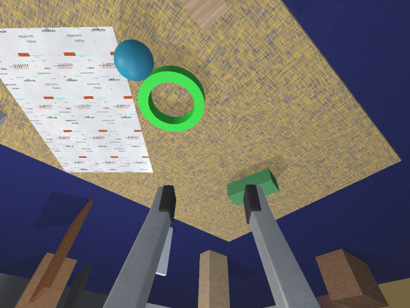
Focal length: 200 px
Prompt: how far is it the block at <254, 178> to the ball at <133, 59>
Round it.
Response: 0.34 m

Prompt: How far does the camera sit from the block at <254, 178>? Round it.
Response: 0.47 m

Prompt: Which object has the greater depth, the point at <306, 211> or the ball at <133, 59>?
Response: The point at <306, 211>

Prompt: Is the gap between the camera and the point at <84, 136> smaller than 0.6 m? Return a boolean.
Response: True

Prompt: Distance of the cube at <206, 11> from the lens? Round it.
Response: 0.24 m

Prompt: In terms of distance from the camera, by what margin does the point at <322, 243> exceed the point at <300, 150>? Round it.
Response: 1.87 m

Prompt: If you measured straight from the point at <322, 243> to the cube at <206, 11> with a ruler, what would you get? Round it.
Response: 2.71 m

